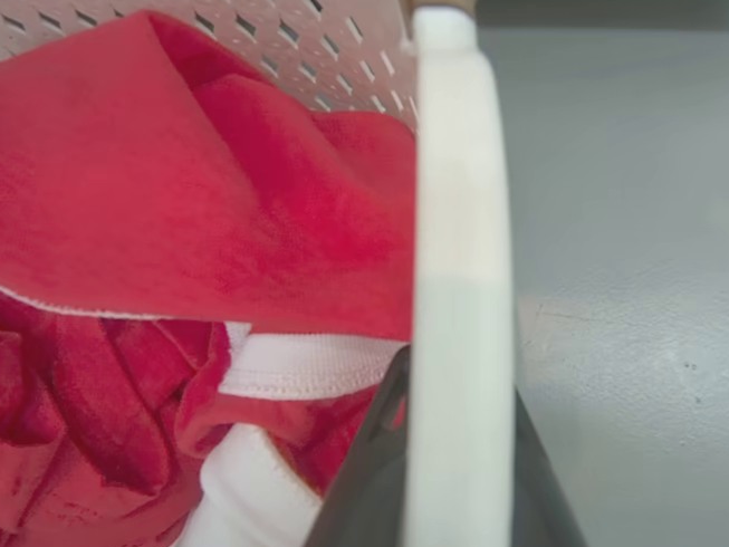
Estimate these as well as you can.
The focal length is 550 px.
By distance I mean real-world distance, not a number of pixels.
the spot at pixel <658, 403> ↔ the spot at pixel <622, 115> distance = 114 mm
depth to the spot at pixel <602, 435> = 197 mm
the spot at pixel <603, 387> / the spot at pixel <650, 142> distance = 98 mm
3D distance between the spot at pixel <562, 439> and the spot at pixel <602, 435> = 16 mm
distance from camera to the spot at pixel <650, 142> = 208 mm
the spot at pixel <622, 115> camera range = 213 mm
